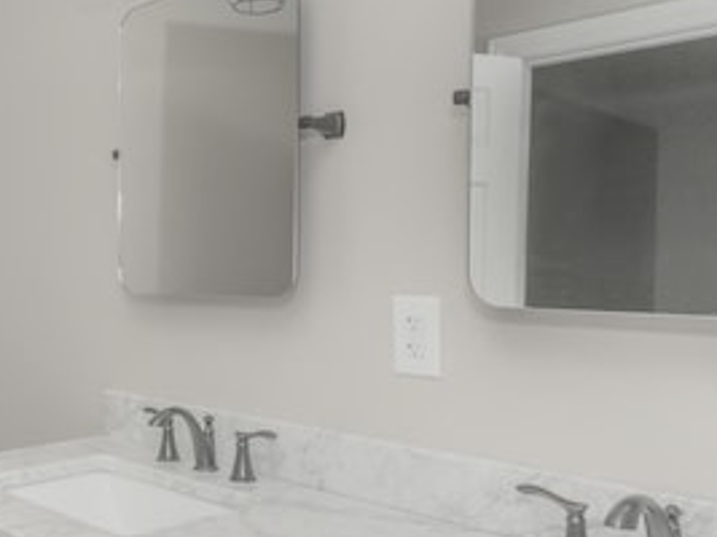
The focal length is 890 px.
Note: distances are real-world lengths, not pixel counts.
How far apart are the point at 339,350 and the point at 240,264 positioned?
0.29m

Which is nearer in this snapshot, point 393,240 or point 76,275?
point 393,240

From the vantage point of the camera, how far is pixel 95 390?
2.14 m

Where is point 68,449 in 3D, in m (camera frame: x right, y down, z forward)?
(-0.65, 0.41, 1.90)

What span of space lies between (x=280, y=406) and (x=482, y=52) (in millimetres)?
767

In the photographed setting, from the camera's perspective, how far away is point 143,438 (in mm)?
1976

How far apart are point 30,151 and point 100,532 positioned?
1.34m

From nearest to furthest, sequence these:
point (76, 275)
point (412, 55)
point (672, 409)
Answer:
1. point (672, 409)
2. point (412, 55)
3. point (76, 275)

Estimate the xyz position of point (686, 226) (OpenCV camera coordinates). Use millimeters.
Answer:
(426, -54, 1293)

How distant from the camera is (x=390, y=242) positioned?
1616 mm

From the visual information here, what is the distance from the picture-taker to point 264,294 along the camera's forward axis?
1.75 metres

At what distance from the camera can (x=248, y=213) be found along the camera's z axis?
5.87ft

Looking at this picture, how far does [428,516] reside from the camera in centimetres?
152

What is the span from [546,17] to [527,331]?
48 centimetres

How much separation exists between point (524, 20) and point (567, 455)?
0.66m

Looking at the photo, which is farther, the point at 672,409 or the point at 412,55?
the point at 412,55

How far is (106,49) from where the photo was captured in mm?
2121

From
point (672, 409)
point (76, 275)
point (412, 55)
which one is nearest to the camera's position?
point (672, 409)

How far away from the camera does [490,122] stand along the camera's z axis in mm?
1460

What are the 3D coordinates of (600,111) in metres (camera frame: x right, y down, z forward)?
(0.34, -0.22, 1.37)

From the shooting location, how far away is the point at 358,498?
1609 mm

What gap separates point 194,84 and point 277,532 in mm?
989

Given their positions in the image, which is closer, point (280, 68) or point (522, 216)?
point (522, 216)
